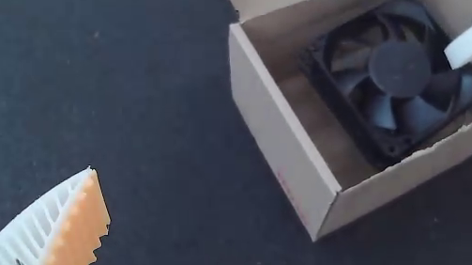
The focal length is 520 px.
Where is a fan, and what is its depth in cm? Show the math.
Pixel: (399, 76)
Opposite edges: (350, 20), (436, 134)
Span in the image = √((436 − 350)² + (134 − 20)²) = 143 px
Actual span ≈ 9.5 cm
Depth = focal length × actual span / span in the image = 520 × 9.5 / 143 = 34.5 cm
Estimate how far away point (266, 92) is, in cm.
30.0
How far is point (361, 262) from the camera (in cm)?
33.8
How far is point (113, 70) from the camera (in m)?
0.393
